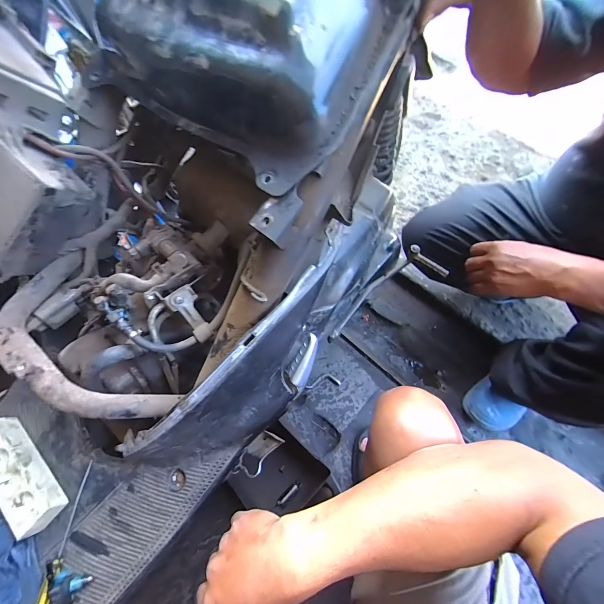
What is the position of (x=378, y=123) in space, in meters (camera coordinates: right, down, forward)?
(0.092, -0.214, 0.350)

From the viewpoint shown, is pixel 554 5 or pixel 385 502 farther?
pixel 554 5

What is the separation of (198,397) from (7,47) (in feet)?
1.420

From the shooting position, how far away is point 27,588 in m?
0.408

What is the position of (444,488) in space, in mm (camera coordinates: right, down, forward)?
(126, 165, 259)

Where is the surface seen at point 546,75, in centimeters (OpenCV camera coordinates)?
(37.5, -34.8, 45.0)

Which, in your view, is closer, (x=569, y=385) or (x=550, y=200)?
(x=569, y=385)

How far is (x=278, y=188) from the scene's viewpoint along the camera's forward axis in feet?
0.809

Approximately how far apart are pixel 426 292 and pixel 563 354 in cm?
39.9

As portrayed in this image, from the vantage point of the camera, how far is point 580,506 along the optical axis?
0.234 metres

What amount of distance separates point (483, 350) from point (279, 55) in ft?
2.824

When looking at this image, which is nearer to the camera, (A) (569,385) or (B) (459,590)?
(B) (459,590)

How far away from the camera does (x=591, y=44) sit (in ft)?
1.255

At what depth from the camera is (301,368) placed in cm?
36.9

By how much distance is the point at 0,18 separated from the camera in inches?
13.32

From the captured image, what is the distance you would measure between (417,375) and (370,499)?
1.944ft

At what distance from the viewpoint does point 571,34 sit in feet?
1.291

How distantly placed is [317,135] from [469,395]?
2.482ft

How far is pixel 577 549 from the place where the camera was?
0.207 m

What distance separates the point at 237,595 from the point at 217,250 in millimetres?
370

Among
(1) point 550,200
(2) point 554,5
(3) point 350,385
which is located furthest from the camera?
(3) point 350,385

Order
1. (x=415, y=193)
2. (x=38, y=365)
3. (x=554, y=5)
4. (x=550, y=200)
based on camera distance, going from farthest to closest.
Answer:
(x=415, y=193), (x=550, y=200), (x=554, y=5), (x=38, y=365)

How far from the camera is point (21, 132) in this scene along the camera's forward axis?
318mm
